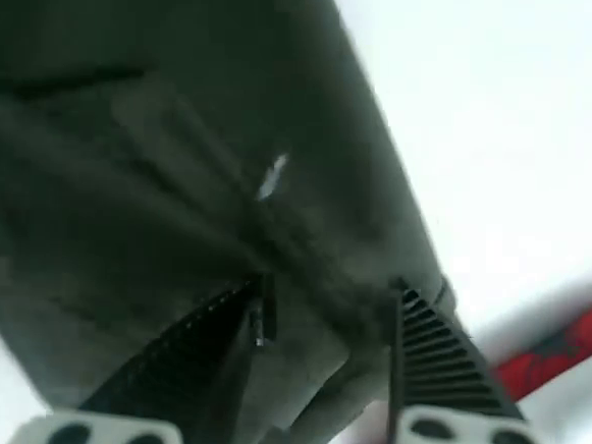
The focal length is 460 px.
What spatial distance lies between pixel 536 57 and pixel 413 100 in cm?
5.2

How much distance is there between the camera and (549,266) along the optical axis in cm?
18.9

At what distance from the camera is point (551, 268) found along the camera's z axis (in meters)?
0.189

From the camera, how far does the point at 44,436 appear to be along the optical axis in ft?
0.234

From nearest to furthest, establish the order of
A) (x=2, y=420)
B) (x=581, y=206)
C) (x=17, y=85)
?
(x=17, y=85) < (x=2, y=420) < (x=581, y=206)

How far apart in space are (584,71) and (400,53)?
0.260ft

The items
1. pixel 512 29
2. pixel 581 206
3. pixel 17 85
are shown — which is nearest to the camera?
pixel 17 85

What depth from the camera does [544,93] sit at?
6.73 inches

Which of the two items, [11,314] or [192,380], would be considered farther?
[11,314]

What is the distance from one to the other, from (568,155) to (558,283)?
0.054 meters

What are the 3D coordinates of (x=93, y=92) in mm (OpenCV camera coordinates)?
(-52, -33, 120)

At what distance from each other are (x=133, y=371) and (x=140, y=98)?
7.0 centimetres

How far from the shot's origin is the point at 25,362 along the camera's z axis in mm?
126

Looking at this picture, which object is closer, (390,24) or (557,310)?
(390,24)

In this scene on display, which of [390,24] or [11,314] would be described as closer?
[11,314]

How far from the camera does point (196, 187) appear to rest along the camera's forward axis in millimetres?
130

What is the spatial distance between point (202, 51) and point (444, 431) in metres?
0.106

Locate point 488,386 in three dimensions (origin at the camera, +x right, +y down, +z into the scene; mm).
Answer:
(36, 31, 87)

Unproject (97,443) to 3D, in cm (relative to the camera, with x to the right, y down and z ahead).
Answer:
(-3.0, 3.4, 7.0)

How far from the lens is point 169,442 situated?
7.1 cm

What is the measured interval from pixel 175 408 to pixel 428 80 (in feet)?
0.418

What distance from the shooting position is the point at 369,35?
0.479 ft

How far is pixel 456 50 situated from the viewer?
0.513 feet
